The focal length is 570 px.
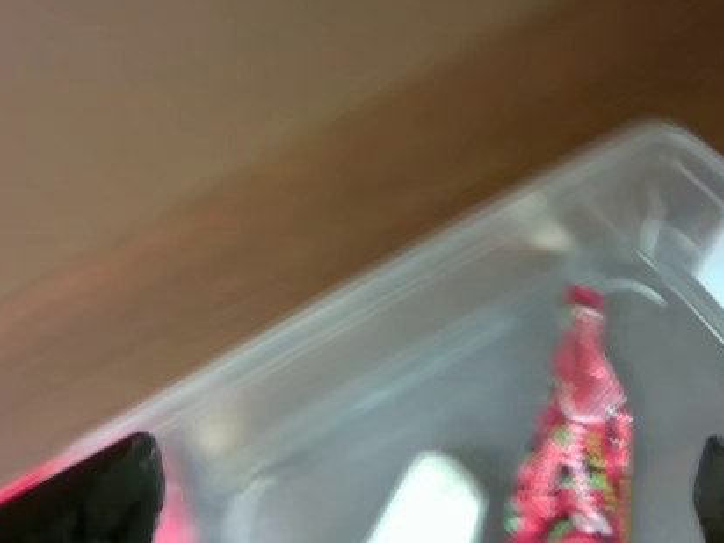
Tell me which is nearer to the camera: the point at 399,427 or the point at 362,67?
the point at 399,427

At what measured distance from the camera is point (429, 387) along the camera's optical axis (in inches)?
13.08

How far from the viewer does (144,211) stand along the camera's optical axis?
1.511ft

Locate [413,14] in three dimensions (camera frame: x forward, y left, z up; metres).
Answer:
(0.414, -0.039, 0.190)

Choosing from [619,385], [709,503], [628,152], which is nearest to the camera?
[709,503]

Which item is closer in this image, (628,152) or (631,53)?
(628,152)

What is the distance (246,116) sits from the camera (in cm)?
42.9

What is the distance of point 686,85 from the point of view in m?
0.384

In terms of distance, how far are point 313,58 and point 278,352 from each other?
0.778 feet

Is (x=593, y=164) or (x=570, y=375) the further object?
(x=570, y=375)

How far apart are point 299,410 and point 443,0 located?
307 mm

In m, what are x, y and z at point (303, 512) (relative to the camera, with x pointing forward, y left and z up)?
(0.324, 0.031, -0.133)

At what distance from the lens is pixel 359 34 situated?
0.409 metres

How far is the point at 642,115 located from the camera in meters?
0.383

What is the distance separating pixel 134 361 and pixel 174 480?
12.5 centimetres

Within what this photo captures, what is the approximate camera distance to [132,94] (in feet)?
1.262

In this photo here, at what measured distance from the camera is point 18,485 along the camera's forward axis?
382 mm

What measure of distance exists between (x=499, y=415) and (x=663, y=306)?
0.113 m

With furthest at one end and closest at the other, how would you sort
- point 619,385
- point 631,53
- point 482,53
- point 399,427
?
point 482,53
point 631,53
point 399,427
point 619,385

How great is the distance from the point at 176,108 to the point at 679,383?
0.361 m

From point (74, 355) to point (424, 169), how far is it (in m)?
0.286

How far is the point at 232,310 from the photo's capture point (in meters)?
0.411

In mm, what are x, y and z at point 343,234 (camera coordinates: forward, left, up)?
(413, 12, 27)
